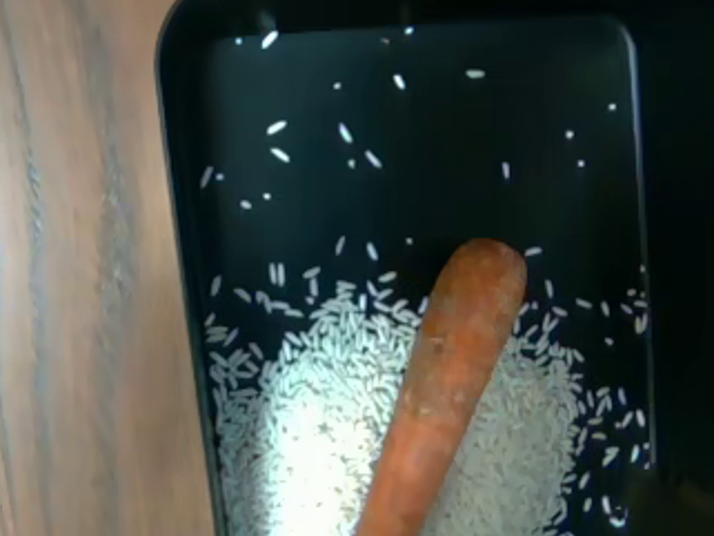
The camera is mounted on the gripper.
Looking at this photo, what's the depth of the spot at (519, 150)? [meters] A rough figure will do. 0.26m
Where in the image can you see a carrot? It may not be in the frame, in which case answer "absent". (432, 419)
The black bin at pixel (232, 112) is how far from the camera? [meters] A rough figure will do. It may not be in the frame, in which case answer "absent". 0.22m
